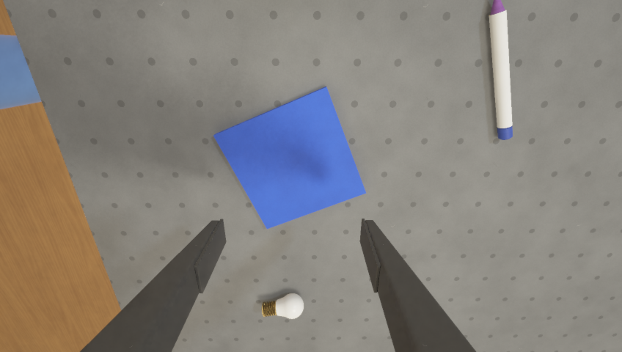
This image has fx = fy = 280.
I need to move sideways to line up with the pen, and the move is 0.14 metres right.
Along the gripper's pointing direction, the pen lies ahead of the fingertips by 0.06 metres.
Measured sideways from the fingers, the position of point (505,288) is 0.21 metres right.
